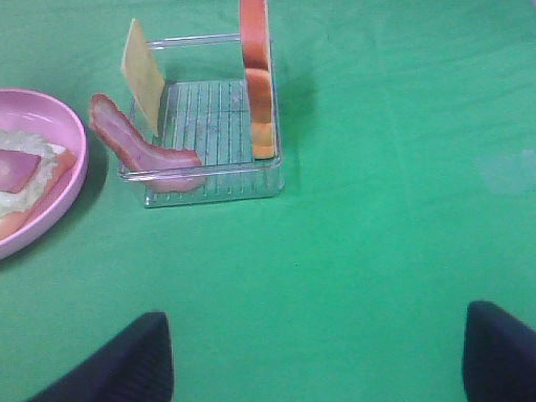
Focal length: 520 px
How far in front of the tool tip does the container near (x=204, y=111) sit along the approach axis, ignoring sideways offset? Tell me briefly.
43.6cm from the fingertips.
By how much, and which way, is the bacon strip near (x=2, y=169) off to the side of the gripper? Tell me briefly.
Should be 25.5cm left.
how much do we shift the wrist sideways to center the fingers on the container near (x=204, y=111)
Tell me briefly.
10.0cm left, approximately.
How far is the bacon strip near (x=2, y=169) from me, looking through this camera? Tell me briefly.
Maybe 44.8cm.
